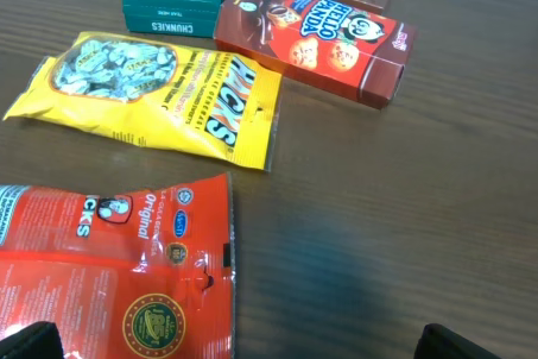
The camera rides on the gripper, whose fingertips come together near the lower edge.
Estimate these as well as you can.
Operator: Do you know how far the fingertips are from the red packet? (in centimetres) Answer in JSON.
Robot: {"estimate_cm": 9.8}
